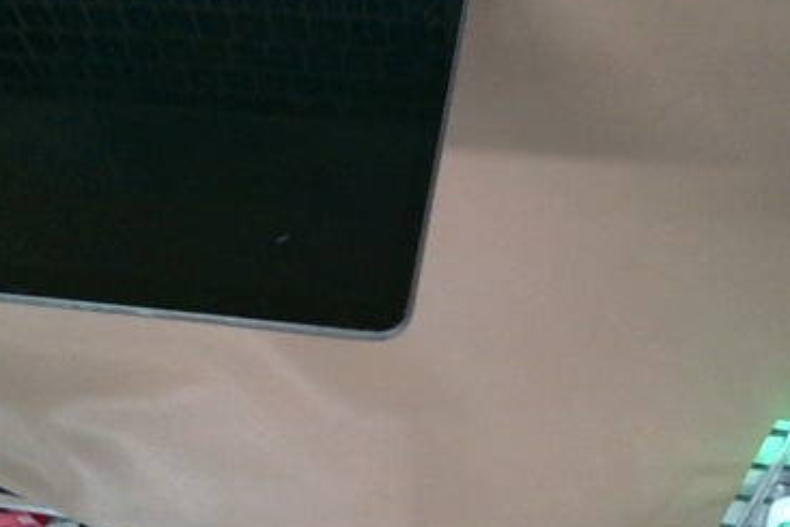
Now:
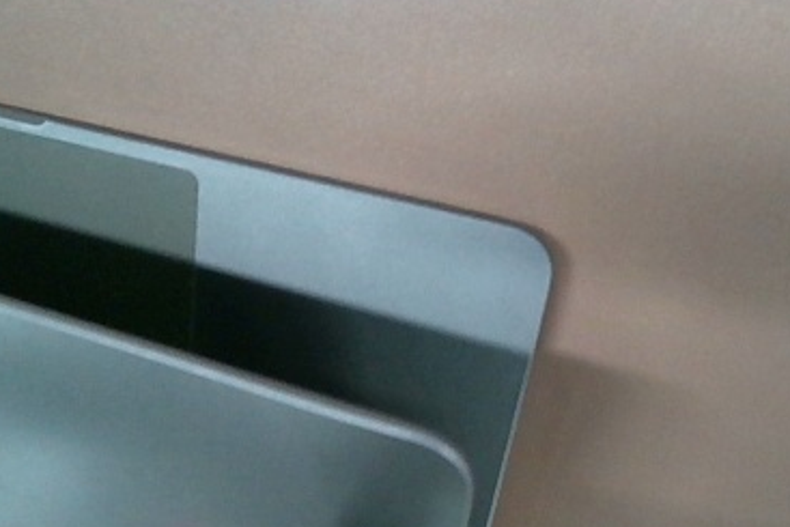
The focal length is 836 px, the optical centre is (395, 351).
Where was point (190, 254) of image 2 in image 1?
out of view
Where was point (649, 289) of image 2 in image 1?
out of view
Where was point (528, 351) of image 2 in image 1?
out of view
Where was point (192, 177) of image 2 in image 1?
out of view
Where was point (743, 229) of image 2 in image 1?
out of view
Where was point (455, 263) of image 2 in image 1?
out of view
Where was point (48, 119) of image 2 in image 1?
out of view
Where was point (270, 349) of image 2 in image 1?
out of view
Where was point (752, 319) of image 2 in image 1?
out of view
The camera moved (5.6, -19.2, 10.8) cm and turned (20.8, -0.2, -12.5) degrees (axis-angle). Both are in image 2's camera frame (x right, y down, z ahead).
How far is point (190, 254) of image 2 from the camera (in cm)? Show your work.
In image 1: out of view, so can't triangulate
Estimated depth ≈ 20.3 cm
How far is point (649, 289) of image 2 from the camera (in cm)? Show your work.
In image 1: out of view, so can't triangulate
Estimated depth ≈ 18.2 cm
